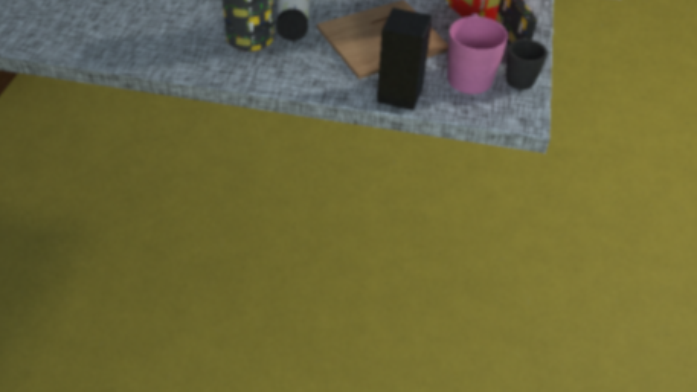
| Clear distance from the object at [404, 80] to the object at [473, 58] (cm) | 3.4 |
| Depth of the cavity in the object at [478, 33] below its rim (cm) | 7.5 |
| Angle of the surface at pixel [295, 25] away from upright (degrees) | 1 |
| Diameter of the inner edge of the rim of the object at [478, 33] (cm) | 7.5 |
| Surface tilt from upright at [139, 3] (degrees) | 90 |
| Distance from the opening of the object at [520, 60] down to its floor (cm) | 5.0 |
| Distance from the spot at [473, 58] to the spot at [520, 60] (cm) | 7.0 |
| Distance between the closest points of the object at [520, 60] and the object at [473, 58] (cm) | 0.8 |
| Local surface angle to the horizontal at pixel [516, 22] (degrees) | 89 |
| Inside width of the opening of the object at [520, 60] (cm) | 4.6 |
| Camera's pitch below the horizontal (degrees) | 48 |
